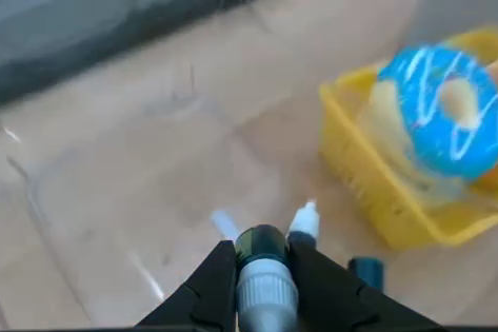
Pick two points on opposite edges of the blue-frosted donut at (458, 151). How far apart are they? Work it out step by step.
Actual size ≈ 7.7 cm
Opposite edges: (424, 46), (476, 177)
Size in the image = √((476 − 424)² + (177 − 46)²) = 141 px
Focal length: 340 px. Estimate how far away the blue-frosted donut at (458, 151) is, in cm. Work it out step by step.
Distance from the camera = focal length × actual size / size in the image = 340 × 7.7 / 141 = 18.6 cm
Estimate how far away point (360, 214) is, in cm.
22.9
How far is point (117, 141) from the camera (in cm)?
24.5
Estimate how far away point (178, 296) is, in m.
0.070
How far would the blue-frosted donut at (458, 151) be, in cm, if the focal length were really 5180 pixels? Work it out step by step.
Distance from the camera = focal length × actual size / size in the image = 5180 × 7.7 / 141 = 282.9 cm
